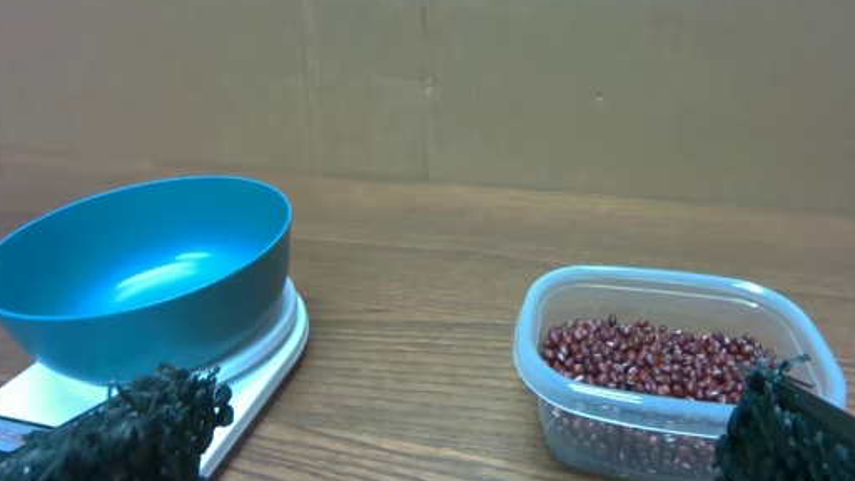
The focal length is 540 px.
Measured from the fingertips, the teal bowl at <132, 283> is 37 centimeters away.
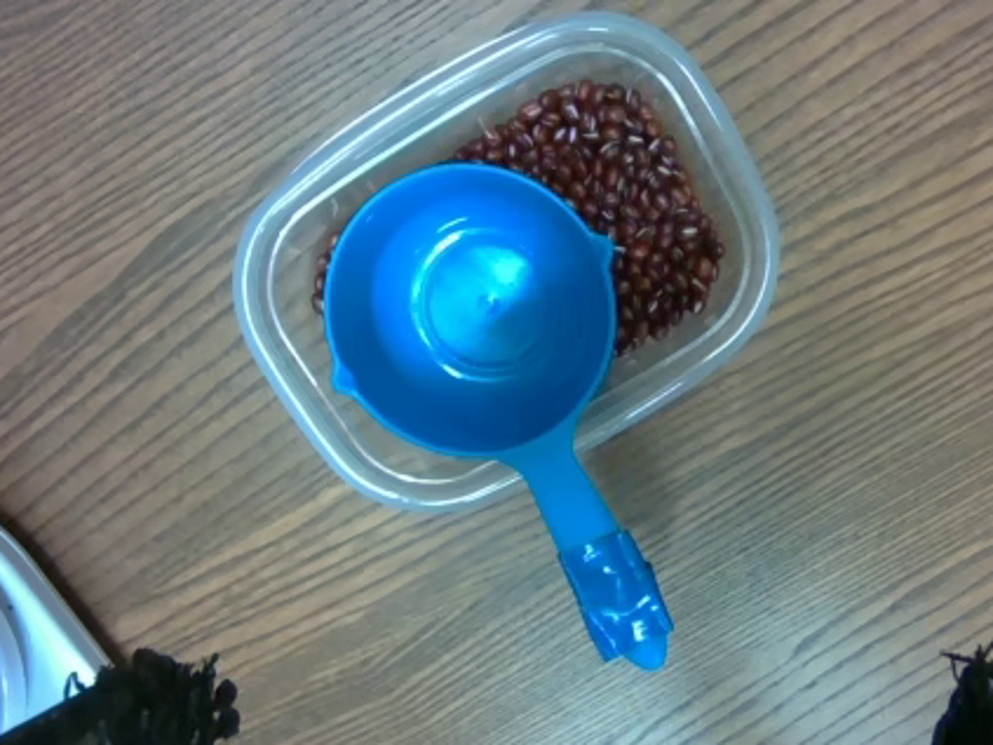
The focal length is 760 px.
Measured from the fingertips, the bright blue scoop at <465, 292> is 19 centimeters away.
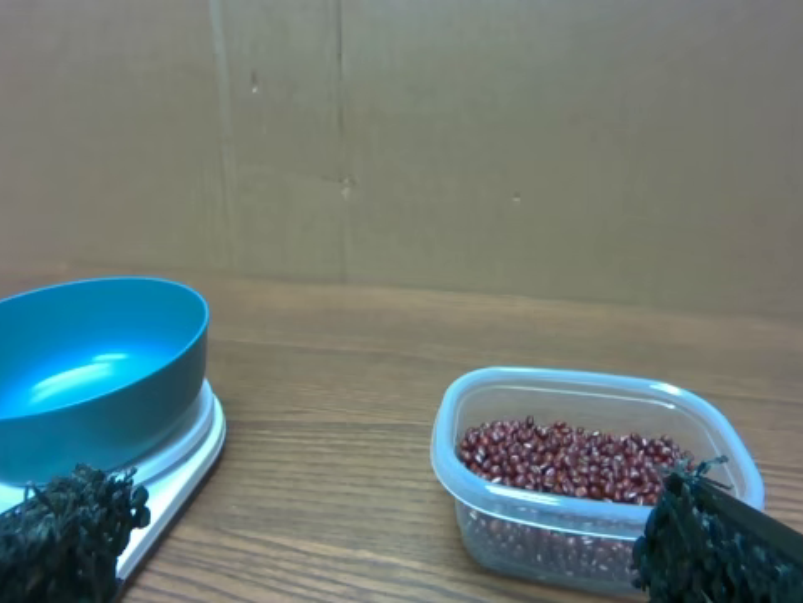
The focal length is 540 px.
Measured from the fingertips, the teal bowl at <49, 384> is 37 centimeters away.
